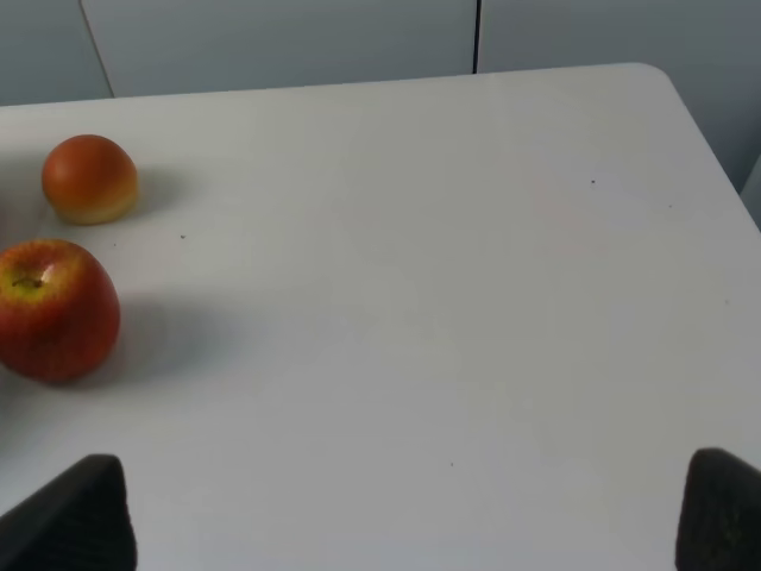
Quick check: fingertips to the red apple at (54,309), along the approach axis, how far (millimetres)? 274 mm
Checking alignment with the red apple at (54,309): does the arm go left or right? left
